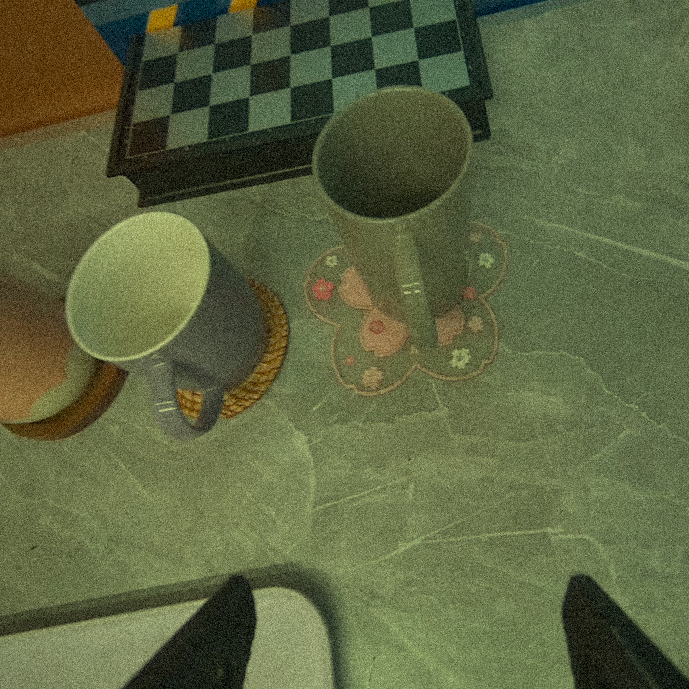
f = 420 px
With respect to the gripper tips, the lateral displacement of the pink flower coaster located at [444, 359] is 29 millimetres to the right.
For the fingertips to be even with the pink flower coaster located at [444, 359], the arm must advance 197 millimetres.
